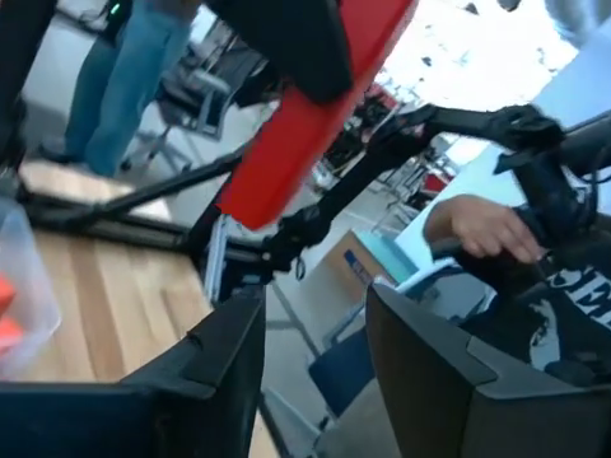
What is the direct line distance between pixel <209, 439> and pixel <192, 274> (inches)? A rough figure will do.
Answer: 28in.
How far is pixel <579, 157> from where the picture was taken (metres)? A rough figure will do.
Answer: 0.60m.
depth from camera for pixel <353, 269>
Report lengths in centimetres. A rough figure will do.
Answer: 352cm.
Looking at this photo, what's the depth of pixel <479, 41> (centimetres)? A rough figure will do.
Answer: 385cm.
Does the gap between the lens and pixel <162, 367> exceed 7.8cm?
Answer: No.
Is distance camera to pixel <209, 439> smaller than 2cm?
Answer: No.
